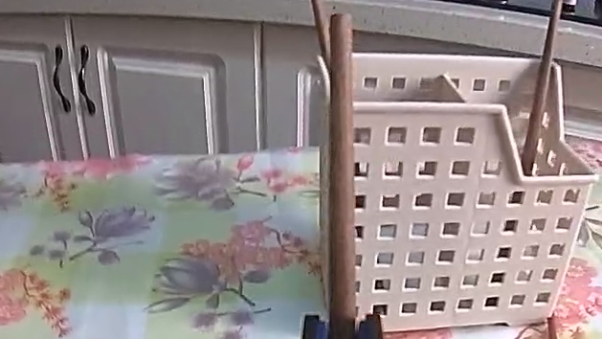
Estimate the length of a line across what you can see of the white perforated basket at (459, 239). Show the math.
Actual size ≈ 16.1 cm
Edges: (474, 57), (476, 324)
Apparent size = sqrt((476 - 474)^2 + (324 - 57)^2) = 267 px
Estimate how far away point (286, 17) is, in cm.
79.7
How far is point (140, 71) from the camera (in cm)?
94.7
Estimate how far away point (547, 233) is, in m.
0.318
